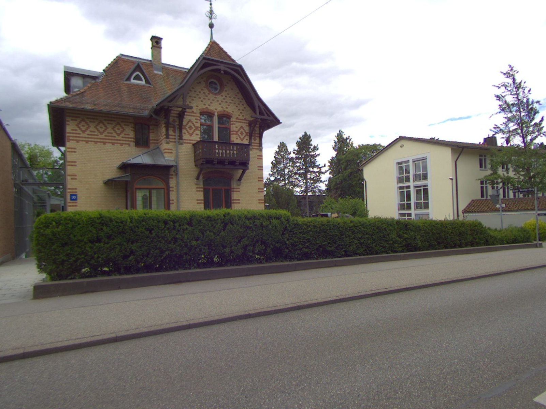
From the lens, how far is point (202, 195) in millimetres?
18146

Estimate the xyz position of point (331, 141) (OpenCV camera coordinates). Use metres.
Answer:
(13.66, -14.20, 79.72)

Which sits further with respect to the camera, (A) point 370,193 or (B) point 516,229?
(A) point 370,193

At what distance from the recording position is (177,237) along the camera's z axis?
8.14 meters

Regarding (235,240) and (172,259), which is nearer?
(172,259)

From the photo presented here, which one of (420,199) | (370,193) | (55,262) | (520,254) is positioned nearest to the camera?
(55,262)

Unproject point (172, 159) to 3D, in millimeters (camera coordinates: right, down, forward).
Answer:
(-5043, -2163, 16587)

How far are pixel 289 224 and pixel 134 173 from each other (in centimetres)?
927

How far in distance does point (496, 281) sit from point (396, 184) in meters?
33.6

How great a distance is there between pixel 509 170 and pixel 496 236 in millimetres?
26886

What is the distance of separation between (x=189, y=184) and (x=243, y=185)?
10.4 ft

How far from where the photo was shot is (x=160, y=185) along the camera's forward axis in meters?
17.2

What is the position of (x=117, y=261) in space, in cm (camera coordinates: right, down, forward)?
(-355, 124, 750)

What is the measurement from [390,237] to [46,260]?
1084cm

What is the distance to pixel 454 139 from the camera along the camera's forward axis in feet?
131

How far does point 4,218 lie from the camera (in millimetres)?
17132

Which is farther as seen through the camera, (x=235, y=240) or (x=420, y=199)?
(x=420, y=199)

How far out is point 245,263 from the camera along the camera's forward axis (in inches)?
346

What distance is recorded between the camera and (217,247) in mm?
8894

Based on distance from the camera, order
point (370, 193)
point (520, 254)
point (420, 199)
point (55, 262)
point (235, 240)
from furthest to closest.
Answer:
point (370, 193) → point (420, 199) → point (520, 254) → point (235, 240) → point (55, 262)

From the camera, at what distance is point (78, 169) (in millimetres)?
15855

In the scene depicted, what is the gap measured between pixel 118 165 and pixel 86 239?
1084 cm

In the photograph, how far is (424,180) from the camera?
3649 centimetres
